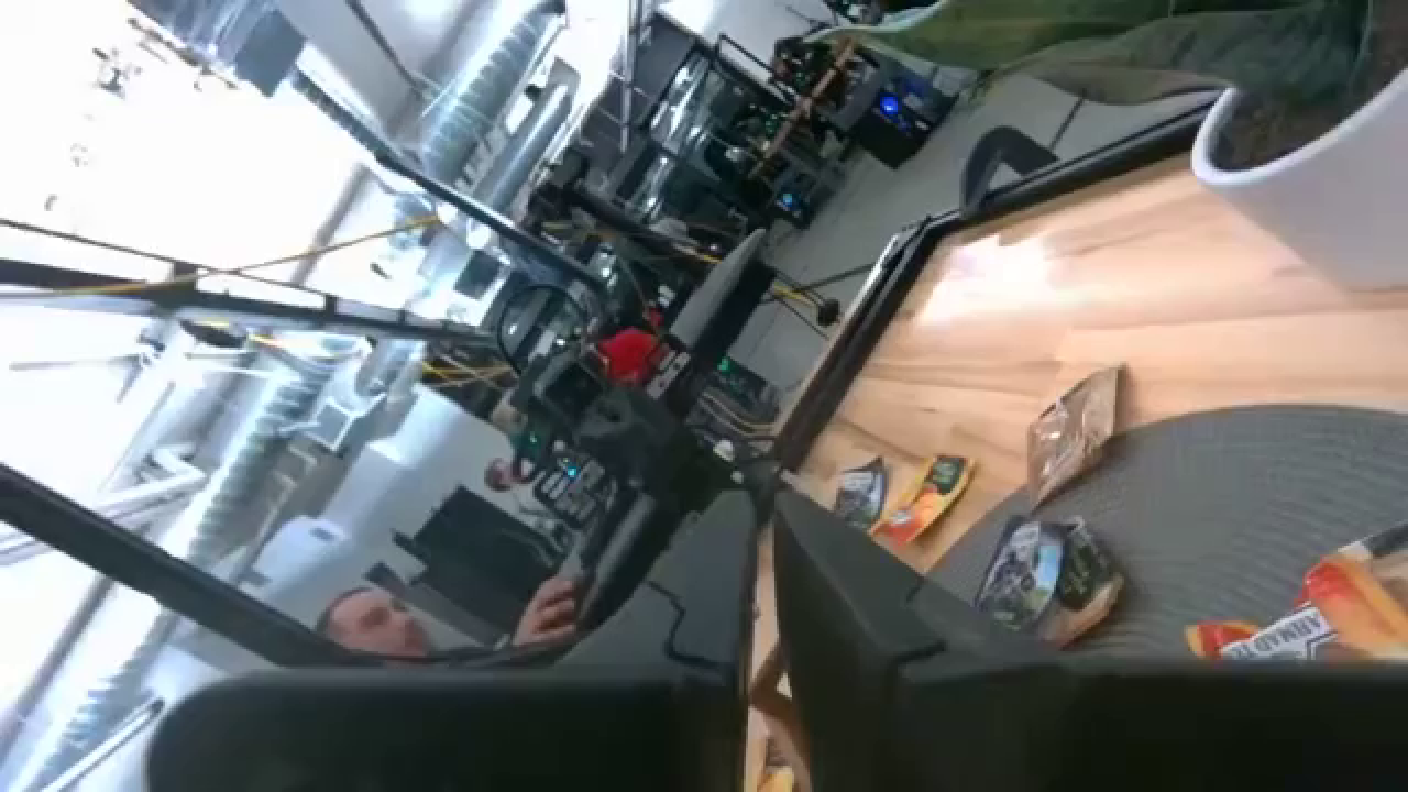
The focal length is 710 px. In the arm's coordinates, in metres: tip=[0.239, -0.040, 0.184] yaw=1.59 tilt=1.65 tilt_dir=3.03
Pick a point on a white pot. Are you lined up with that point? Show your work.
White pot: at (1323, 196)
Going straight down, the gripper lands: below the picture
Offset right in the picture ≈ 0.167 m
Offset up in the picture ≈ 0.155 m
Picture right, in the arm's axes = (cos(yaw), sin(yaw)) = (cos(1.59), sin(1.59)) = (-0.019, 1.000)
Picture up, in the arm's axes = (-sin(yaw), cos(yaw)) = (-1.000, -0.019)
Move = offset right * picture right + offset up * picture up = 0.167 * (-0.019, 1.000) + 0.155 * (-1.000, -0.019) = (-0.158, 0.164) m
Goal = tip + move = (0.239, -0.040) + (-0.158, 0.164) = (0.081, 0.124) m
Distance to move = sqrt((-0.158)^2 + 0.164^2) = 0.228 m
Lined up (within 0.02 m)? 0.228 >= 0.02, so no
